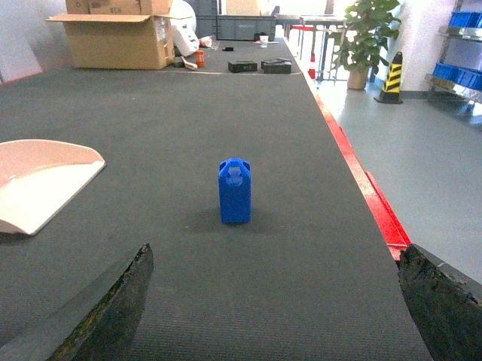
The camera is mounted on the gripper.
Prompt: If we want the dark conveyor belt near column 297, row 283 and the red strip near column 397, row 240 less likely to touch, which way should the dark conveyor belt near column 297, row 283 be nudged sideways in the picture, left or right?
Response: left

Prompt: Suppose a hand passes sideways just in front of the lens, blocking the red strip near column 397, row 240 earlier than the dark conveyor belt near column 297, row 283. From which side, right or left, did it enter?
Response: right

